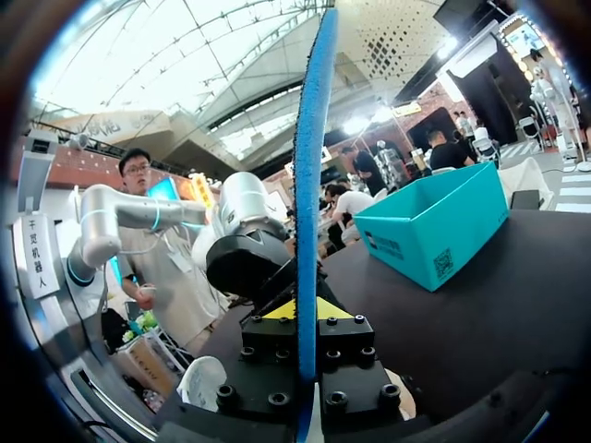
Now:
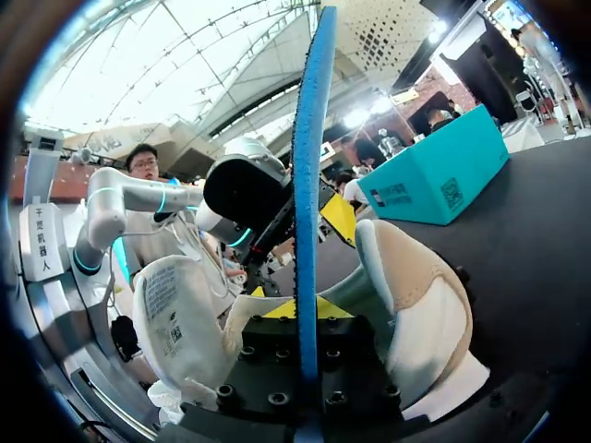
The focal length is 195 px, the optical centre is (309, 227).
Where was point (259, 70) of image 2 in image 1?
[265, 67]
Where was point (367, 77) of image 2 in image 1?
[372, 85]
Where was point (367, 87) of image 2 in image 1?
[370, 95]
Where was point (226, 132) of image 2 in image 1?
[225, 126]
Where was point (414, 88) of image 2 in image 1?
[416, 101]
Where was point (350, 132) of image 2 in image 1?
[348, 138]
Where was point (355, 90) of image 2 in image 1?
[358, 97]
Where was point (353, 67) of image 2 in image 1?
[358, 74]
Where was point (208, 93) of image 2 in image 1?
[211, 85]
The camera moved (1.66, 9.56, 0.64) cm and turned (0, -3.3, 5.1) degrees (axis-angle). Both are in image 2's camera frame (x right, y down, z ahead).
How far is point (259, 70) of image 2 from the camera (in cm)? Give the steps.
Same point in image 1: (265, 67)
Lens distortion: too large to triangulate
Estimated depth ≈ 388.8 cm
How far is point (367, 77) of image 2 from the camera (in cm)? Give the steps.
Same point in image 1: (372, 85)
Lens distortion: too large to triangulate
Estimated depth ≈ 466.2 cm
